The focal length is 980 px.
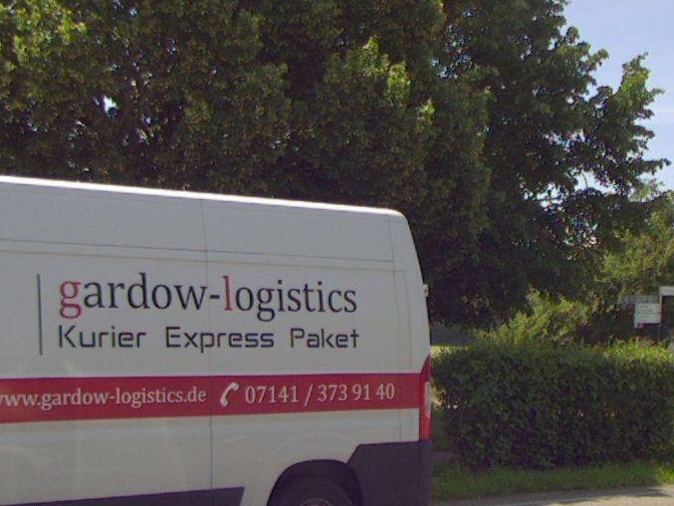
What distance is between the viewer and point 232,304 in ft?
20.0

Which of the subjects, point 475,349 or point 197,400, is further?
point 475,349

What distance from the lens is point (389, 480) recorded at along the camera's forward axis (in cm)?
660

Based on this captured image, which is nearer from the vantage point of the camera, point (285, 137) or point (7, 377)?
point (7, 377)

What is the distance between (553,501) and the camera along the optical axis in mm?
10028

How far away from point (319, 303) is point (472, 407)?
1.47 m

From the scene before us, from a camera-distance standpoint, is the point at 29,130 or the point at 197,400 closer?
the point at 197,400

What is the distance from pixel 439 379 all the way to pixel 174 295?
6.95 ft

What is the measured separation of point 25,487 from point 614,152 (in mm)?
20559

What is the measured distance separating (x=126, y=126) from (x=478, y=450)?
714 centimetres

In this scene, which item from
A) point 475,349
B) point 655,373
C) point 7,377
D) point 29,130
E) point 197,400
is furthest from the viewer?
point 655,373

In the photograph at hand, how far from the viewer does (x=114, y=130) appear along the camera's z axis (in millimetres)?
12424

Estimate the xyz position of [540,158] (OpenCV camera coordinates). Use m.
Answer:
(4.48, -1.96, 22.32)

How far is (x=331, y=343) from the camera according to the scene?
655 cm

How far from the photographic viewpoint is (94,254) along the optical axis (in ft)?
18.9

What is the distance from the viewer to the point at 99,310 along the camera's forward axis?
570 centimetres

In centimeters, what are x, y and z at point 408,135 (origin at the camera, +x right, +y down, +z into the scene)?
(88, -139, 1253)

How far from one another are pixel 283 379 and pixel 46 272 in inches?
72.2

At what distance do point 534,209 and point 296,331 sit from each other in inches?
779

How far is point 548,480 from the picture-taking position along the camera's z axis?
11.7 m

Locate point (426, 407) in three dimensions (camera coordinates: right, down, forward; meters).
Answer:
(0.63, 1.06, 6.97)

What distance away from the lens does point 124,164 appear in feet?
37.8

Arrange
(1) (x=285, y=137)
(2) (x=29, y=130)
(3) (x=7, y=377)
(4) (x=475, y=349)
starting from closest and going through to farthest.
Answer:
(3) (x=7, y=377)
(4) (x=475, y=349)
(2) (x=29, y=130)
(1) (x=285, y=137)
